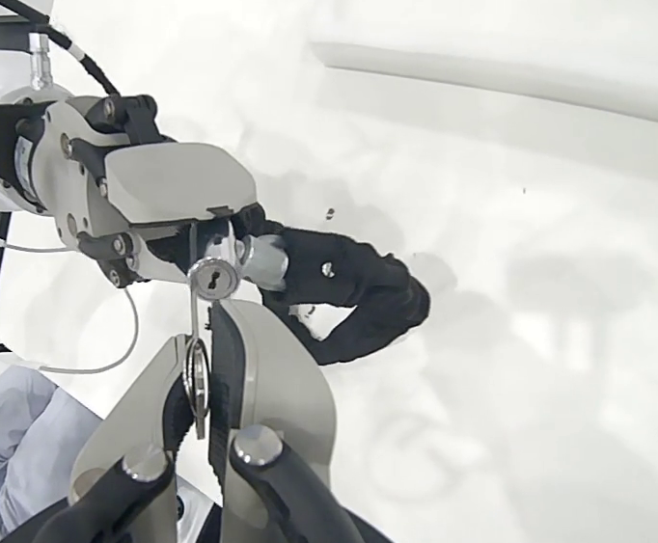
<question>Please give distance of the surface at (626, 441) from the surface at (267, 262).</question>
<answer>10.3 inches.</answer>
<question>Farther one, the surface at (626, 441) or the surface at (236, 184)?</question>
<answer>The surface at (626, 441).</answer>
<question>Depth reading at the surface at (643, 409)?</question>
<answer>12.3 inches.</answer>
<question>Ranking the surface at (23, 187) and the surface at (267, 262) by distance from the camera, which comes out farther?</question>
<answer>The surface at (23, 187).</answer>
